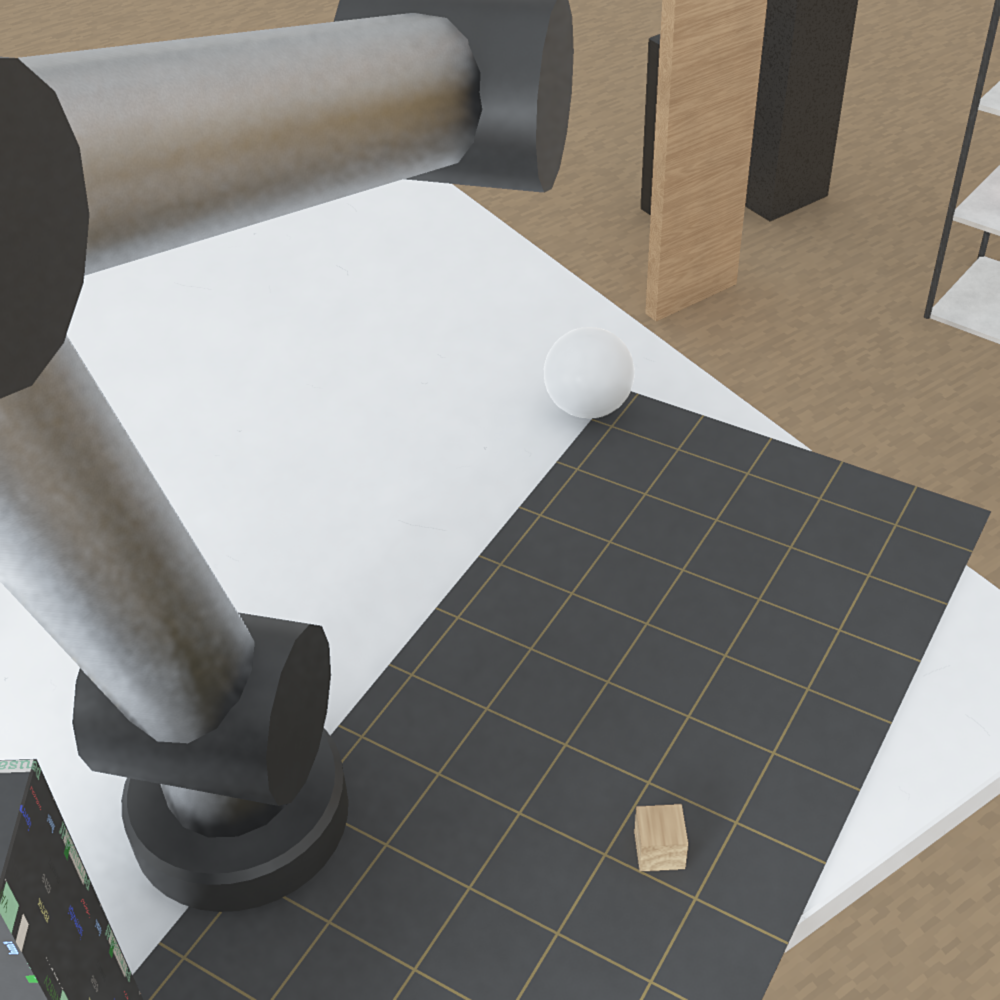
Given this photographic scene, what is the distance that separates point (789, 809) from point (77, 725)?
0.386 meters

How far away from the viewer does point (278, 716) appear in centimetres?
64.8

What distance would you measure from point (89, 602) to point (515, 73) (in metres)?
0.296

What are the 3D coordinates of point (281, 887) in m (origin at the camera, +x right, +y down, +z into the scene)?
(-0.116, 0.205, 0.717)

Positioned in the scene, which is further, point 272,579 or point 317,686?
point 272,579

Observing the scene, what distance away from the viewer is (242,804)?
0.701 m

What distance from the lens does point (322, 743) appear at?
0.758m

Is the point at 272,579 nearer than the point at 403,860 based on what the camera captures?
No

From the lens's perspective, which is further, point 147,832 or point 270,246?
point 270,246

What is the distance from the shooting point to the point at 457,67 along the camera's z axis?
596 mm

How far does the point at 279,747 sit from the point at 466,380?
1.497 feet

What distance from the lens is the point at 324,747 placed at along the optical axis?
756mm

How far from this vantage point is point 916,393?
2449mm

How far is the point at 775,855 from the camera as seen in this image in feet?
2.421

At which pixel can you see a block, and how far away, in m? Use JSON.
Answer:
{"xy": [661, 837], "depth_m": 0.720}

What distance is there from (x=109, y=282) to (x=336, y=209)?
0.215 metres

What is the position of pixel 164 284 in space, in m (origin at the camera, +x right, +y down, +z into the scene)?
(-0.287, -0.184, 1.160)

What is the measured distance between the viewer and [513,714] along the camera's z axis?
2.666 ft
